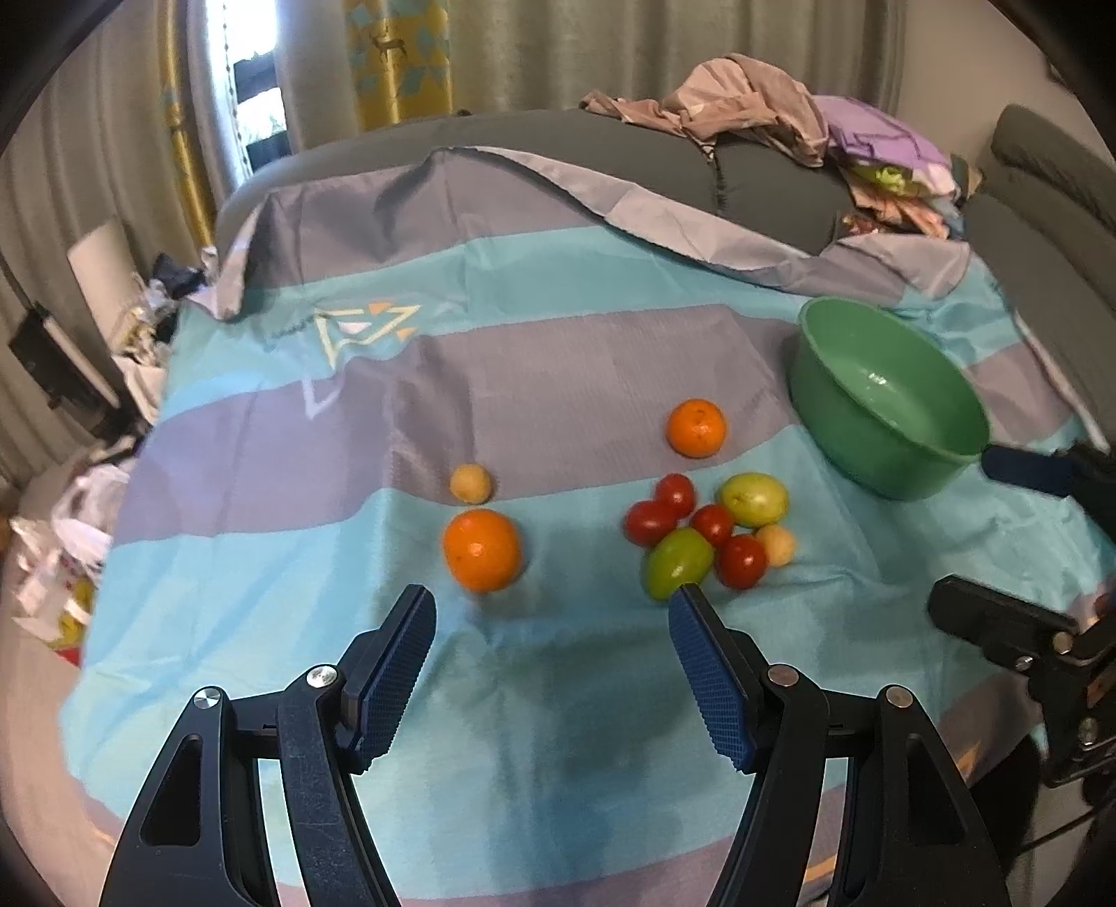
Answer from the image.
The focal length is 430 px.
(1) Find the true width of the orange at (478, 540).
1: 2.6in
2: 1.6in
Solution: 2
(2) Could you estimate how far the dark red tomato at (741, 559) is from the camera?
1: 5.4in
2: 8.7in
Solution: 2
(3) Let me know the depth of the green bowl.
1: 8.4in
2: 5.4in
Solution: 1
(4) Find the depth of the orange at (478, 540).
1: 8.5in
2: 12.6in
Solution: 1
